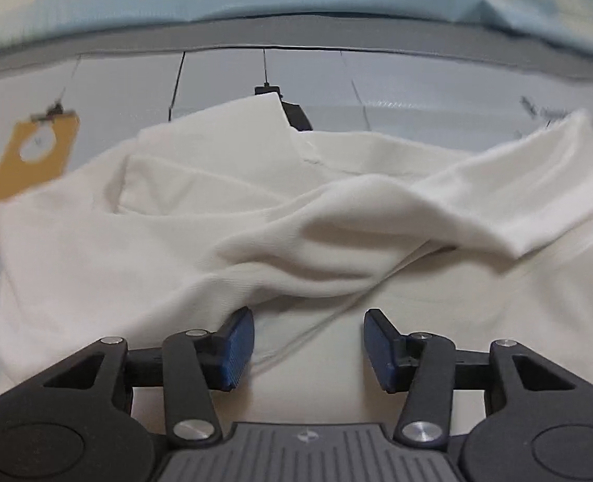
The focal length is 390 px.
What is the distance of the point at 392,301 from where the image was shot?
6.61 inches

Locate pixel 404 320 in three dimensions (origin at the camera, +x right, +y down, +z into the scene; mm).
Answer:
(47, 35, 164)

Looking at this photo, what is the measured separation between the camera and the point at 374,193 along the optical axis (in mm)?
145

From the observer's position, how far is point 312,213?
145mm

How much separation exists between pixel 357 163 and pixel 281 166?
0.045 meters

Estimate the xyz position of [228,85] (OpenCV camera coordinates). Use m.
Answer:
(-0.050, -0.111, 0.262)

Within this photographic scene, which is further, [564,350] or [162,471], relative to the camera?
[564,350]

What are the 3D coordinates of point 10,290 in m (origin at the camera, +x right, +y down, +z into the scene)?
(-0.133, 0.024, 0.144)

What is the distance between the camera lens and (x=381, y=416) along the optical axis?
0.151 m

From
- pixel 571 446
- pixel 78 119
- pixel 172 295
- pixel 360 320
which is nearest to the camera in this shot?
pixel 571 446

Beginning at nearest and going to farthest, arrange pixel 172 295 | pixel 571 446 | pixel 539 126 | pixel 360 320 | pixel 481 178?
pixel 571 446, pixel 172 295, pixel 360 320, pixel 481 178, pixel 539 126

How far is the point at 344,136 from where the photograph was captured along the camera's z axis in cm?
20.3

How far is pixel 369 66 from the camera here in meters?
0.293

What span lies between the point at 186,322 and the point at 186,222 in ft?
0.138

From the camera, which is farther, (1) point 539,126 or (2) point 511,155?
(1) point 539,126

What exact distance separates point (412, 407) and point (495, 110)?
0.957 feet

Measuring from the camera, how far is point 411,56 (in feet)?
1.017

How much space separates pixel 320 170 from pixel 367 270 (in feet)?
0.191

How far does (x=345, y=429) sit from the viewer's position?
2.47 inches

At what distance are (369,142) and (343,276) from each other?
8.6cm

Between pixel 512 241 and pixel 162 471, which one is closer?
pixel 162 471

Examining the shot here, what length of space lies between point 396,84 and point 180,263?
22.4 centimetres

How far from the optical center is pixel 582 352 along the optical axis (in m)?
0.166
